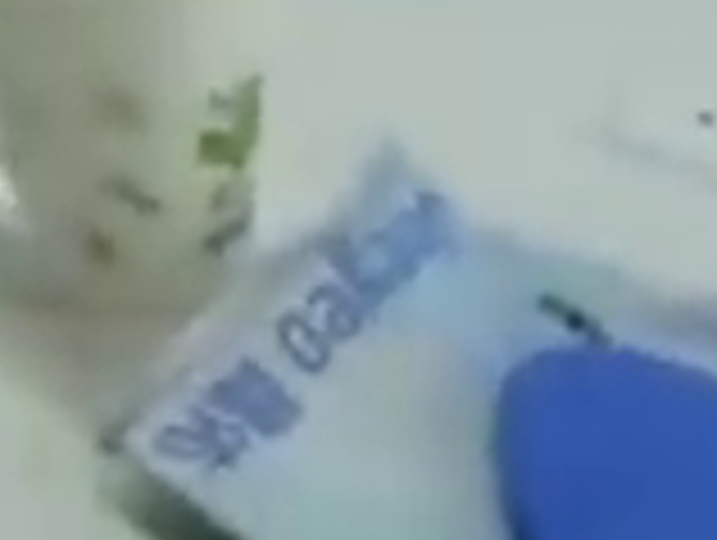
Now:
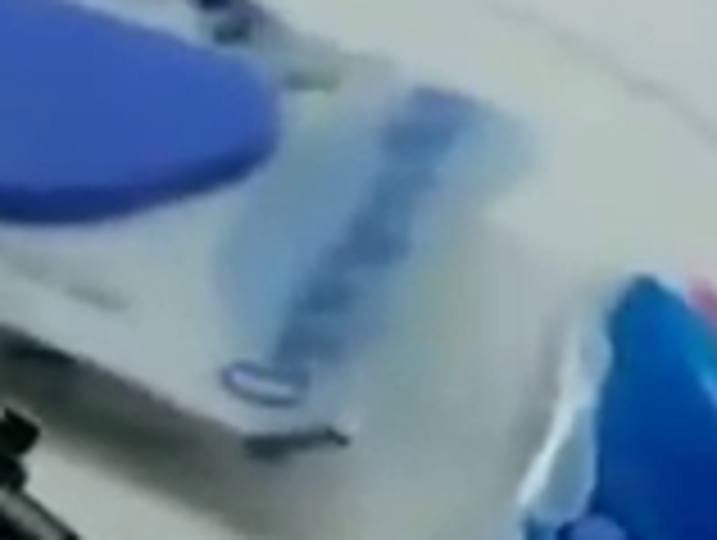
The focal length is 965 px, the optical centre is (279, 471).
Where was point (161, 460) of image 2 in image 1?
out of view
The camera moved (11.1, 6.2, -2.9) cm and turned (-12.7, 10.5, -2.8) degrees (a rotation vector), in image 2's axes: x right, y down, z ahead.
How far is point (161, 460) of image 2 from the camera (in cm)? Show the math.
Same point in image 1: out of view, so can't triangulate
Estimated depth ≈ 16.3 cm
